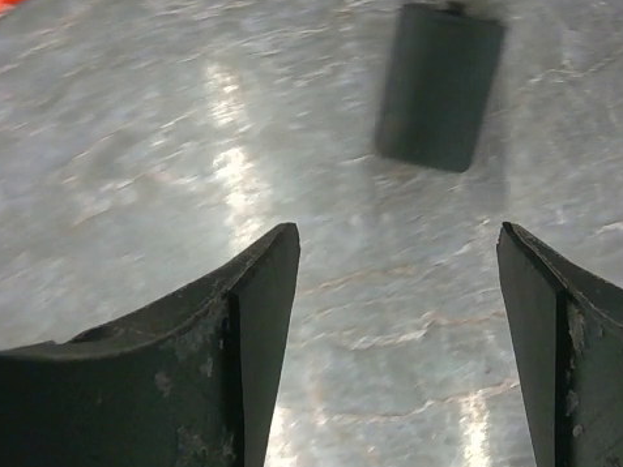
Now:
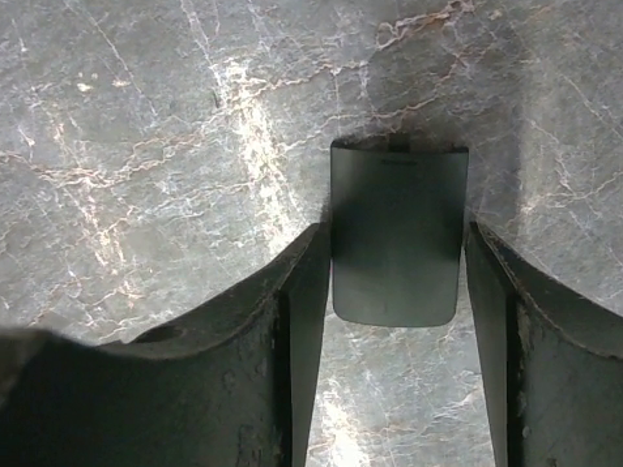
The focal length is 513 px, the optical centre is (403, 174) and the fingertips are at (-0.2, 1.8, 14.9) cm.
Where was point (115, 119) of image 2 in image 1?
out of view
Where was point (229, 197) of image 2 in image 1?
[300, 40]
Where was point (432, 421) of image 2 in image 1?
[432, 268]
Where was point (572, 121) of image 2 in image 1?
[577, 11]
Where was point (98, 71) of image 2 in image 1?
out of view
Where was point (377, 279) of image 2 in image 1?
[417, 126]
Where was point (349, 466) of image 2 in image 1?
[355, 306]
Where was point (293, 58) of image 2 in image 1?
out of view
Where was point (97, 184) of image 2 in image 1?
[191, 16]
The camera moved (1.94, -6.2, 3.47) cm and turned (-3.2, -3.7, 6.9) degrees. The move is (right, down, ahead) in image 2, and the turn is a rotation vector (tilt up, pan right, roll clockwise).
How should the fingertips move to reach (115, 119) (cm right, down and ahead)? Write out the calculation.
Match in image 1: out of view, so can't triangulate
Depth: about 14.4 cm
Right of the camera = (x - centre x) * depth / focal length = (115 - 403) * 14.4 / 513 = -8.1 cm
Down from the camera = (y - centre y) * depth / focal length = (119 - 174) * 14.4 / 513 = -1.5 cm
Offset = (right, down, depth) - fingertips = (-8.1, -1.5, 14.4) - (-0.2, 1.8, 14.9) = (-7.9, -3.3, -0.5) cm
Would the fingertips close on that exact spot? no
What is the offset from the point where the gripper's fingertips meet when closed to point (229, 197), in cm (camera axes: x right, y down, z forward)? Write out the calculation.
Match in image 1: (300, 40)
Lens distortion: small
Corrected for the turn = (300, 40) rotated by (3.2, 3.7, -6.9) degrees = (316, 22)
Disparity in y = 22 - 197 = -175 px
Pixels from centre = 22 - 174 = -152 px
Depth = (focal length * move down - pixels from centre * move ahead) / disparity = (513 * (-6.2) - (-152) * 3.47) / (-175) = (-3180.6 - (-527.44)) / (-175) = -2653.16 / (-175) = 15.2 cm
Right of the camera = (x - centre x) * depth / focal length = (229 - 403) * 15.2 / 513 = -5.2 cm
Down from the camera = (y - centre y) * depth / focal length = (197 - 174) * 15.2 / 513 = 0.7 cm
Offset = (right, down, depth) - fingertips = (-5.2, 0.7, 15.2) - (-0.2, 1.8, 14.9) = (-5.0, -1.1, 0.3) cm
Would the fingertips close on that exact spot? maybe
